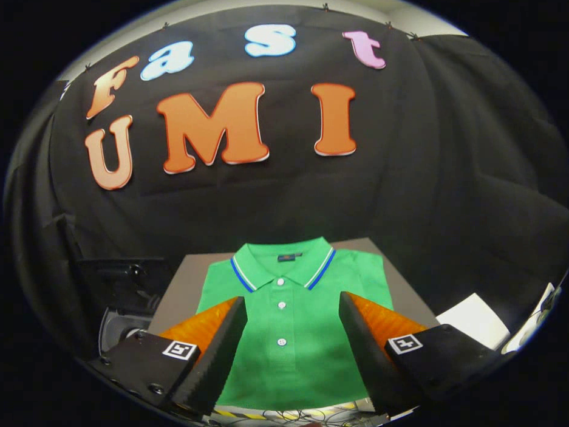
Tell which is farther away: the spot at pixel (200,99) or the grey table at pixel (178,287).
It would be the spot at pixel (200,99).
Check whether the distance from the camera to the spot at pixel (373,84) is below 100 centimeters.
Yes.
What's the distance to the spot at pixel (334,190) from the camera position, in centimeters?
78.2 centimeters.
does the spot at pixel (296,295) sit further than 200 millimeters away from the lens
Yes.
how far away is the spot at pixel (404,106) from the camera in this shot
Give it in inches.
26.6 inches or so.
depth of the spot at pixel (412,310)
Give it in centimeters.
19.9 centimeters from the camera.
